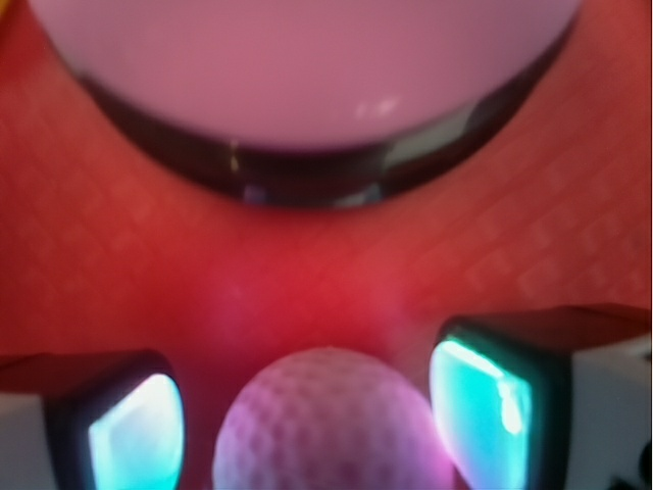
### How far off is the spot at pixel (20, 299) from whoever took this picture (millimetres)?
It's about 79 mm away.

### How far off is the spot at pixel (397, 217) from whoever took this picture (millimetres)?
It's about 78 mm away.

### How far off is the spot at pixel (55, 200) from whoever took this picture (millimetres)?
It's about 77 mm away.

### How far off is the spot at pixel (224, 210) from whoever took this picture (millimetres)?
It's about 78 mm away.

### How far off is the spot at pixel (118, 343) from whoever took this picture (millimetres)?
It's about 81 mm away.

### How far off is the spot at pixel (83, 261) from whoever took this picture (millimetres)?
It's about 79 mm away.

